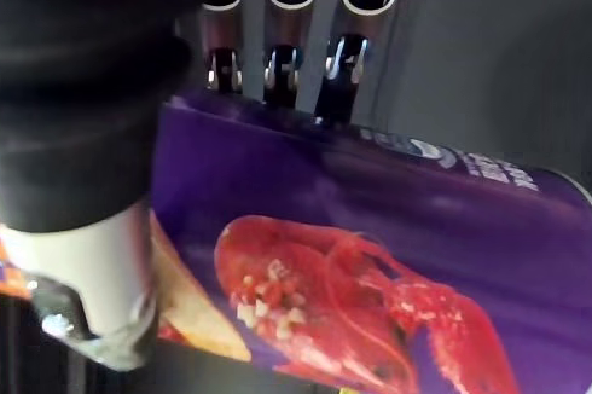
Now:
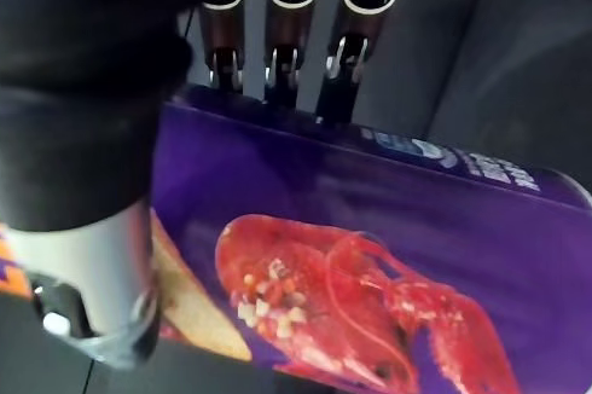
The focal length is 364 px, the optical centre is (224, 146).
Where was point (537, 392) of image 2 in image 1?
moved
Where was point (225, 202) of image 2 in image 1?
moved
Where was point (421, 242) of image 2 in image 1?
moved
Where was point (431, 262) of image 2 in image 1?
moved
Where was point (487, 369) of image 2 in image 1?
moved
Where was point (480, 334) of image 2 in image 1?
moved
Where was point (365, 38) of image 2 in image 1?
on the gripper
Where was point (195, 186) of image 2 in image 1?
moved
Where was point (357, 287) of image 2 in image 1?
moved
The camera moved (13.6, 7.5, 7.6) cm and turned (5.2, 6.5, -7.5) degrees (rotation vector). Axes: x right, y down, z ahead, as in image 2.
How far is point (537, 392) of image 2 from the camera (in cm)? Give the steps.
In image 1: it moved, so can't triangulate
Depth by eye ≈ 8.8 cm
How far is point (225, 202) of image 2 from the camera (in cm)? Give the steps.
In image 1: it moved, so can't triangulate
Depth by eye ≈ 9.4 cm
